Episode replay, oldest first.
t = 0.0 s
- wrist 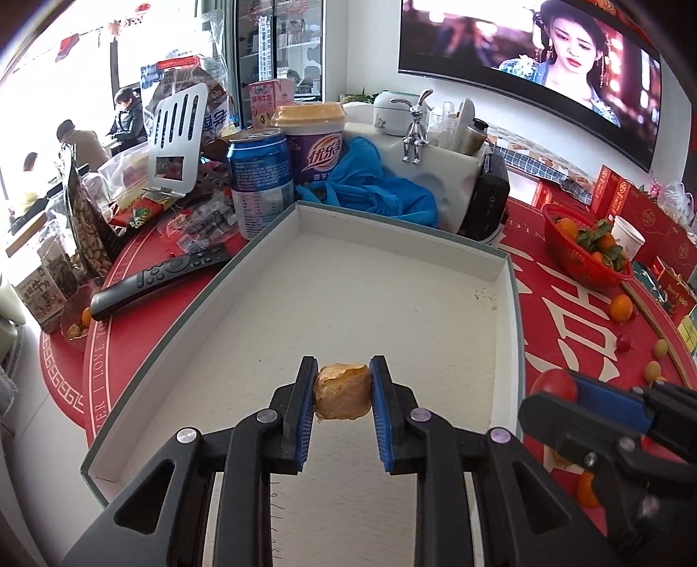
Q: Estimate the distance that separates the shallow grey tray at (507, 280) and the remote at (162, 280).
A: 302 mm
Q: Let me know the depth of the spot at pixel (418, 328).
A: 191 mm
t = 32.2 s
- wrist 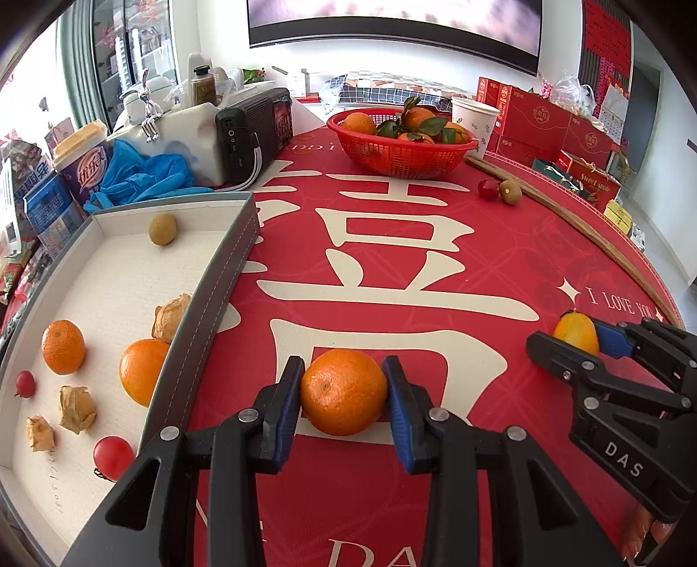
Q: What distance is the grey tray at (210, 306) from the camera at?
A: 133 mm
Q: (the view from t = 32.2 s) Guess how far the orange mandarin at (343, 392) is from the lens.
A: 91 mm
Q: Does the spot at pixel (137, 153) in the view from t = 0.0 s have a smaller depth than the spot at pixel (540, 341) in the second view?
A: no
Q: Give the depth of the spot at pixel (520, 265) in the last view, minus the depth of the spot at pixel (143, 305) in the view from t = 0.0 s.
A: -27 mm
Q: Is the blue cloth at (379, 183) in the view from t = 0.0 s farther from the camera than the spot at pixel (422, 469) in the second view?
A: yes
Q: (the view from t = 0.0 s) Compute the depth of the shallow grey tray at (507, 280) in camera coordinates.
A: 189 mm
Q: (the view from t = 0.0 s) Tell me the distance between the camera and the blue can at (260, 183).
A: 220 mm
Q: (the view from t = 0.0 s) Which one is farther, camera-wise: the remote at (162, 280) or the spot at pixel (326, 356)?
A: the remote at (162, 280)
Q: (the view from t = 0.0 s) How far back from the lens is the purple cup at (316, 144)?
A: 235 mm
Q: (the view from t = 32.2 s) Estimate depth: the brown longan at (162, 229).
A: 176 mm
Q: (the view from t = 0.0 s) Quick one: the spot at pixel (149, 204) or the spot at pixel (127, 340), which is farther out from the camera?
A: the spot at pixel (149, 204)
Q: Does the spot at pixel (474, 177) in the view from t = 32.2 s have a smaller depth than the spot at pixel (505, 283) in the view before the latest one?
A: no
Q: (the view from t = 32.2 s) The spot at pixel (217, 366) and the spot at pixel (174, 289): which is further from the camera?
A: the spot at pixel (174, 289)
